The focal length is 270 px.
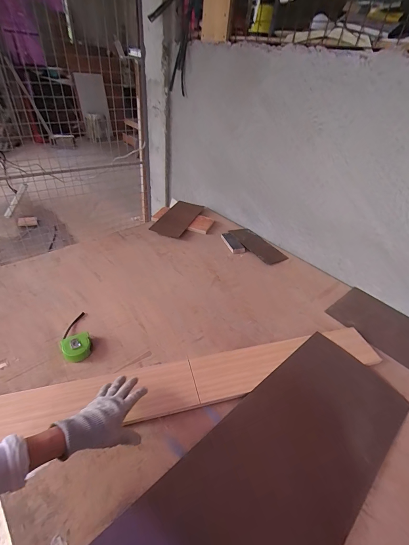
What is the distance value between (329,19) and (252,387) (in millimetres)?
1157

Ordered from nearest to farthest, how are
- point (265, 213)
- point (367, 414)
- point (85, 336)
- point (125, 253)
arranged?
point (367, 414), point (85, 336), point (125, 253), point (265, 213)

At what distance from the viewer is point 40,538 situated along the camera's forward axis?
1.562ft

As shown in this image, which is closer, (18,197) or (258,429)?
(258,429)

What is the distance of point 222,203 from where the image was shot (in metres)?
1.581

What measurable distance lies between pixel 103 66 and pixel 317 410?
2171mm

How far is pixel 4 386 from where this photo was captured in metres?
0.683

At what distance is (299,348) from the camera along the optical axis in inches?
32.64

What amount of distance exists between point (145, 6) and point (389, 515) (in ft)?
6.701

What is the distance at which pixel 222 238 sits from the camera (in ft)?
4.303

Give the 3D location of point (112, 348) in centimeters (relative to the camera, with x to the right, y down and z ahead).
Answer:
(-27.3, 22.6, 80.7)

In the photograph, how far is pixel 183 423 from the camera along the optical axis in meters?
0.651

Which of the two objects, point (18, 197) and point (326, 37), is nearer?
point (326, 37)

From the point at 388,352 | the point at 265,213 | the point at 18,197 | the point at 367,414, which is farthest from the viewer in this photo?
the point at 18,197

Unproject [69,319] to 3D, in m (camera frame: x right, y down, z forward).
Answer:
(-0.425, 0.149, 0.855)

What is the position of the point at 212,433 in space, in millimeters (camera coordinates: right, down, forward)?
(20, 415, 699)

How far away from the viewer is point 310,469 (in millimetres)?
606

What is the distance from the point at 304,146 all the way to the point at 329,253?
1.437 ft

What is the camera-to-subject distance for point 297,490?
0.590 meters

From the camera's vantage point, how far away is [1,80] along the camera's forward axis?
152.6 centimetres

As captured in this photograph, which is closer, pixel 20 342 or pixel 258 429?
pixel 258 429

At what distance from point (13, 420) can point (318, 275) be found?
111.8 centimetres

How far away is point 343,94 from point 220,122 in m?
0.632
